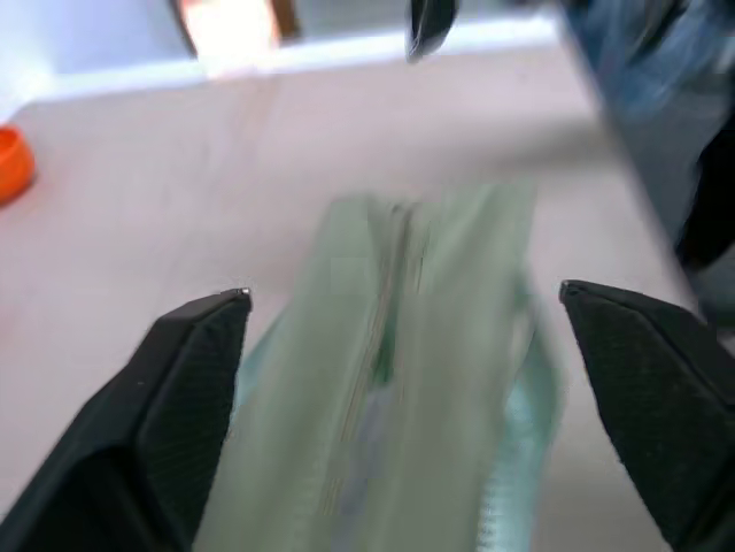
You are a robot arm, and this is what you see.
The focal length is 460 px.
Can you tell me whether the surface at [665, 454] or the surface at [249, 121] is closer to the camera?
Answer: the surface at [665, 454]
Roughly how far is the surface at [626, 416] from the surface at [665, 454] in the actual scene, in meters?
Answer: ~0.010 metres
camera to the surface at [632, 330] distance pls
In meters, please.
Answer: ~0.076 metres
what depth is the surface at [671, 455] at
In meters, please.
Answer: ~0.066 metres
